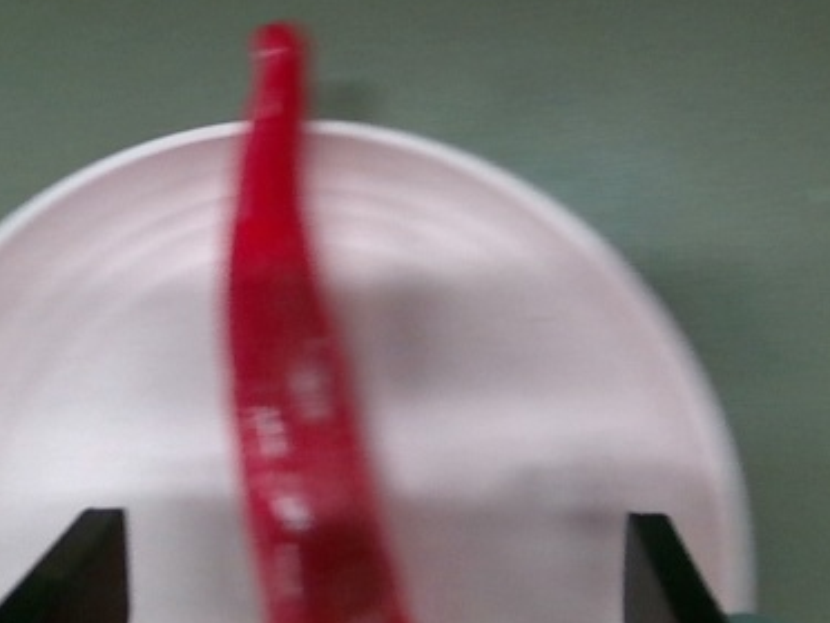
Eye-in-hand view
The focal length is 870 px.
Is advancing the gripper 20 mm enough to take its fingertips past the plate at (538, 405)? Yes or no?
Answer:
no
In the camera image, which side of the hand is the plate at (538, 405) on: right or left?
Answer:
right
